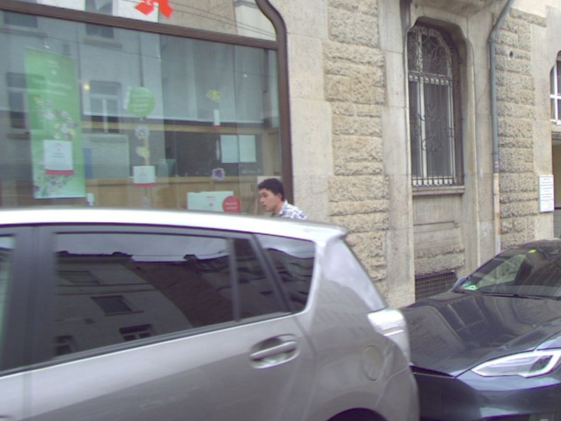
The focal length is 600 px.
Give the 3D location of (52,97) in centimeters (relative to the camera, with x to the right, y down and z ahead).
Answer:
(-199, -96, 552)

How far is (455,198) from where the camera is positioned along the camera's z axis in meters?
8.74

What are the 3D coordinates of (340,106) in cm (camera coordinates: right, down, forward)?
(72, -119, 710)

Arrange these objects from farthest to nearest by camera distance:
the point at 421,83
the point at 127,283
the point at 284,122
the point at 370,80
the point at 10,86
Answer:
the point at 421,83
the point at 370,80
the point at 284,122
the point at 10,86
the point at 127,283

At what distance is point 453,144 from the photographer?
878 cm

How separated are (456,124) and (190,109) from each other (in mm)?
4316

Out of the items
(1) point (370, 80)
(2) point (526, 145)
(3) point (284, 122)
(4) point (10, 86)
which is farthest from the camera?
(2) point (526, 145)

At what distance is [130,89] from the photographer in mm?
6006

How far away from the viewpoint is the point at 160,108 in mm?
6323

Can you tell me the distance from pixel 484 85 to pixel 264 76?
3.63 m

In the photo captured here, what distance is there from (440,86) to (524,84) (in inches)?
65.9

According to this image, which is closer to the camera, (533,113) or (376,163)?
(376,163)

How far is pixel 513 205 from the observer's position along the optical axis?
9.05 meters

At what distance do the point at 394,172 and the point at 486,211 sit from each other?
80.5 inches

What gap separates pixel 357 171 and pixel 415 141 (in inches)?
57.3

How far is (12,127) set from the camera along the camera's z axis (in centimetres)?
531

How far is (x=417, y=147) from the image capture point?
8.47 meters

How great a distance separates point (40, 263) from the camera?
2.02 meters

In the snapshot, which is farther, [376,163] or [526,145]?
[526,145]

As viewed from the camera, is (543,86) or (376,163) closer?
(376,163)

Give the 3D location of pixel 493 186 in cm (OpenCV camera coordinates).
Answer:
(326, -35, 882)

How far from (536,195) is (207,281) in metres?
7.28

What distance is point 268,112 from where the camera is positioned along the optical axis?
23.3 feet
